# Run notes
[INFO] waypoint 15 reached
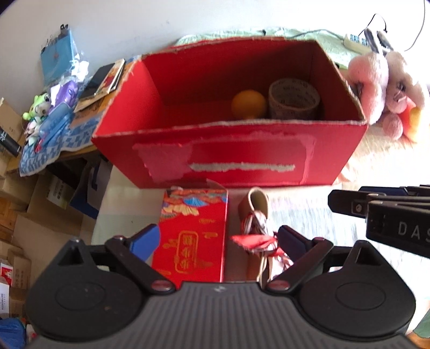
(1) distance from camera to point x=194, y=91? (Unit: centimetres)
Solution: 34.9
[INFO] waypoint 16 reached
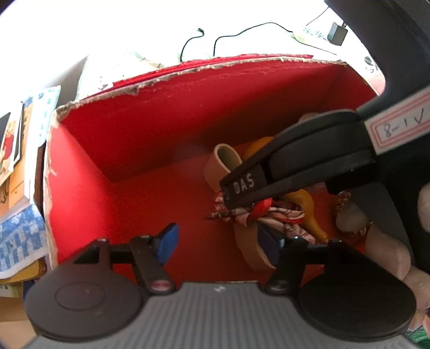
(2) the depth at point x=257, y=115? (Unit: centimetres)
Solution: 21.3
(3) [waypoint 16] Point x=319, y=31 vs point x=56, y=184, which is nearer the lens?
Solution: point x=56, y=184
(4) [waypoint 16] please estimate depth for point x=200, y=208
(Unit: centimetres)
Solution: 21.6
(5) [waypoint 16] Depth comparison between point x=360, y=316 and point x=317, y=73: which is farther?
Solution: point x=317, y=73
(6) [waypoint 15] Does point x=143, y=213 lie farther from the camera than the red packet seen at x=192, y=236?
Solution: yes
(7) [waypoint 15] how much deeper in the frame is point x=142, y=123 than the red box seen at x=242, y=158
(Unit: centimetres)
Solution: 9.4
